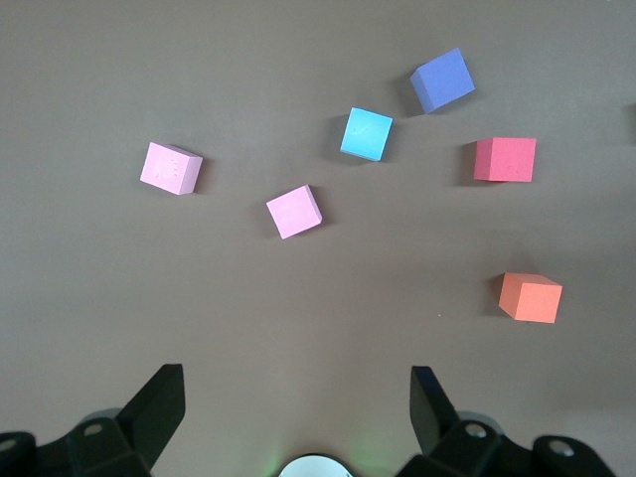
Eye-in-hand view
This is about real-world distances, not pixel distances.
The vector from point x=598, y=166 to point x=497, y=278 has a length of 9.1 inches.
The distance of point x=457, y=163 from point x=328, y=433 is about 20.7 inches.
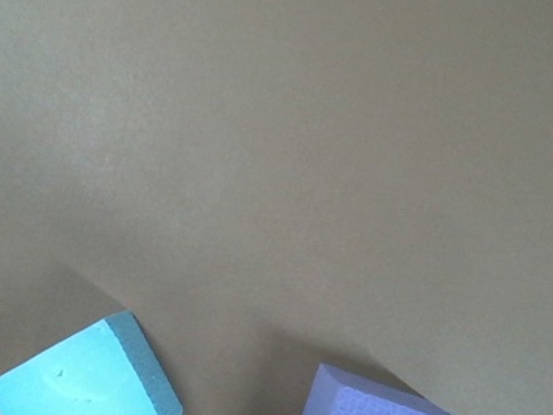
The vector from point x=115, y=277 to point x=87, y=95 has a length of 3.8 inches.
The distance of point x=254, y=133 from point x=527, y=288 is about 6.3 inches.
